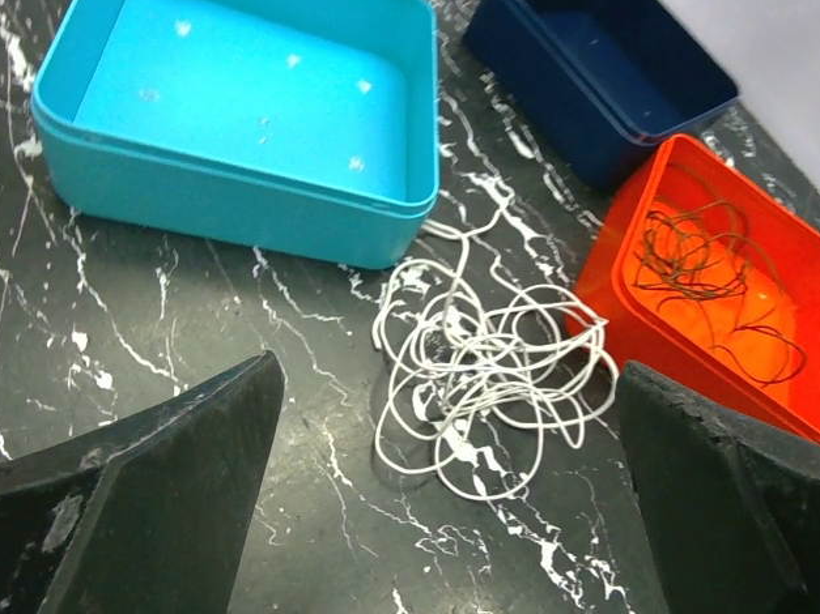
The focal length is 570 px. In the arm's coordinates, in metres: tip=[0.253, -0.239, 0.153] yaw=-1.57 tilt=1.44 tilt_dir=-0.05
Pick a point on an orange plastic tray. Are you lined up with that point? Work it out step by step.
Orange plastic tray: pixel (657, 333)
Going straight down, the gripper lands at: (324, 490)
Offset right in the picture ≈ 0.165 m
Offset up in the picture ≈ 0.092 m
Picture right, in the arm's axes = (cos(yaw), sin(yaw)) = (cos(-1.57), sin(-1.57)) = (0.001, -1.000)
Picture up, in the arm's axes = (-sin(yaw), cos(yaw)) = (1.000, 0.001)
Move = offset right × picture right + offset up × picture up = 0.165 × (0.001, -1.000) + 0.092 × (1.000, 0.001) = (0.092, -0.165) m
New position = tip + move = (0.253, -0.239) + (0.092, -0.165) = (0.345, -0.404) m
Length of the move = √(0.092² + (-0.165)²) = 0.189 m
Lined up (within 0.02 m)? 0.189 ≥ 0.02, so no
